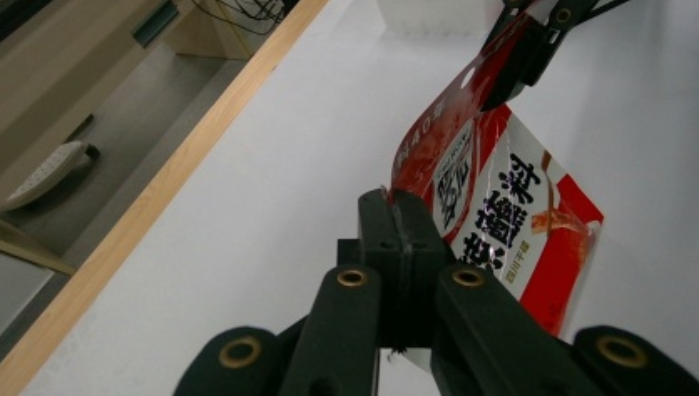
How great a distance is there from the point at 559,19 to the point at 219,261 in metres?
0.327

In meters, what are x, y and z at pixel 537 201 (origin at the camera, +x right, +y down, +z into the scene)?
(0.111, 0.002, 0.213)

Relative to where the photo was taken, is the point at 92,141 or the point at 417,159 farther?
the point at 92,141

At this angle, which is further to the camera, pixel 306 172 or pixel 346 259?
pixel 306 172

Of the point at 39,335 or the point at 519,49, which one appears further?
the point at 39,335

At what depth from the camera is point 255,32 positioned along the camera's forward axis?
5.568 ft

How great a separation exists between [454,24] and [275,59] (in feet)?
0.890

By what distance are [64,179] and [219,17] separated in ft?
3.321

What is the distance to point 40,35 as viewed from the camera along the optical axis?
3.492 ft

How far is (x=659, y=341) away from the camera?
21.8 cm

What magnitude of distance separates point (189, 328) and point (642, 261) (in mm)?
360

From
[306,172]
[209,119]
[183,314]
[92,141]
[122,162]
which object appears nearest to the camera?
[183,314]

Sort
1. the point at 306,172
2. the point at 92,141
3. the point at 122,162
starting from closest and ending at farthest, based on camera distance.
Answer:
1. the point at 306,172
2. the point at 122,162
3. the point at 92,141

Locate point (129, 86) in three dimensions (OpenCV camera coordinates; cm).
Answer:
(-116.4, -59.3, 191.1)

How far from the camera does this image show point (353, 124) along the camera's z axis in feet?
1.308

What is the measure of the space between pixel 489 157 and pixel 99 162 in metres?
1.860

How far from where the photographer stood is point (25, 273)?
3.851ft

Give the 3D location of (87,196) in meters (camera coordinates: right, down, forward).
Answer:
(-1.099, -0.007, 1.515)

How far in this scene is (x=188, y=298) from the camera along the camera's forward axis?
1.126 feet

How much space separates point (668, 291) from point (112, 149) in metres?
1.925

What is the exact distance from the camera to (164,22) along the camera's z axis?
1356mm

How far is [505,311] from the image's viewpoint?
0.062 m

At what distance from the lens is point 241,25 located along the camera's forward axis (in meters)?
1.706
